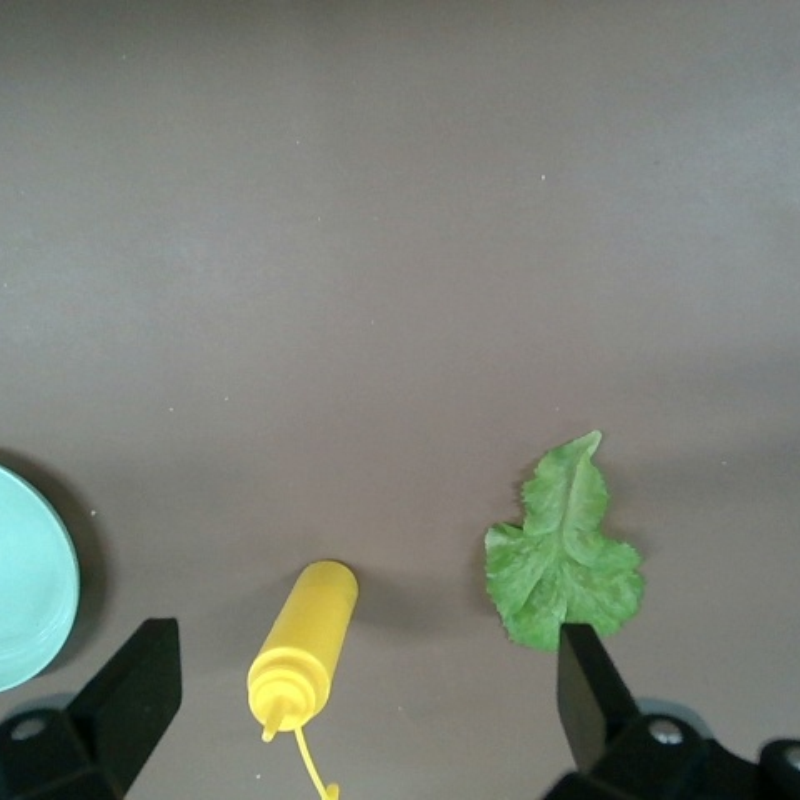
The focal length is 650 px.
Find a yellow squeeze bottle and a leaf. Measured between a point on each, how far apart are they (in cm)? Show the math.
Yellow squeeze bottle: at (289, 679), depth ≈ 35.3 cm
Leaf: at (555, 574), depth ≈ 47.9 cm
Offset across the image ≈ 17.5 cm
Depth offset = 47.9 − 35.3 = 12.6 cm
Total distance = √(offset across the image² + depth offset²) = √(17.5² + 12.6²) = 21.6 cm
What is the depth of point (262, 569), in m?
0.50
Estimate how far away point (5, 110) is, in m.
0.45
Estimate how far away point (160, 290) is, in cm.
46.7
